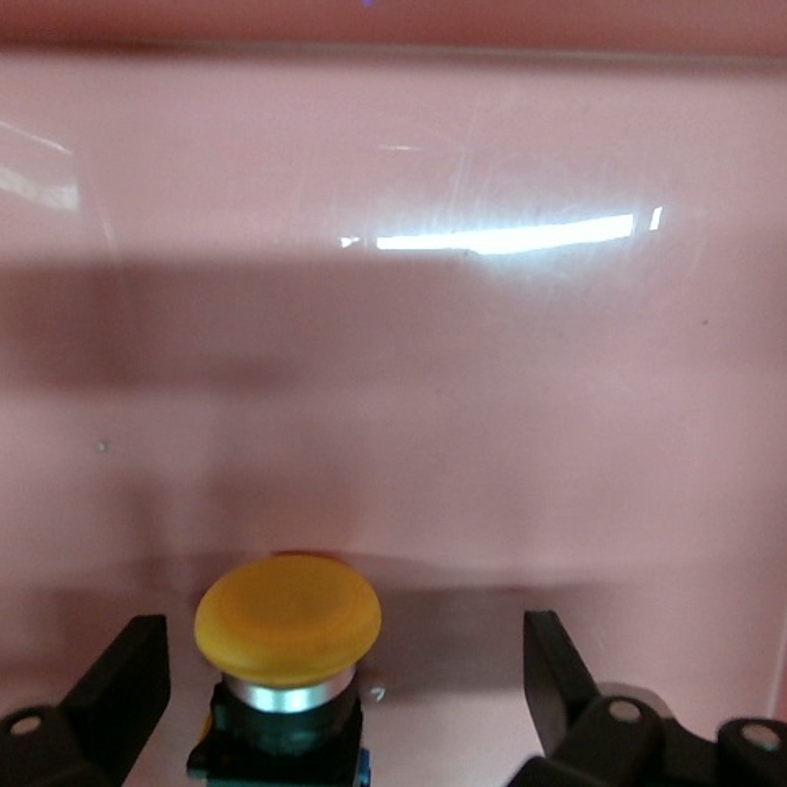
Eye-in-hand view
[request] The distance from the gripper fingertips to the pink plastic rectangular bin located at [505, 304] is what?
[reply] Roughly 9.1 centimeters.
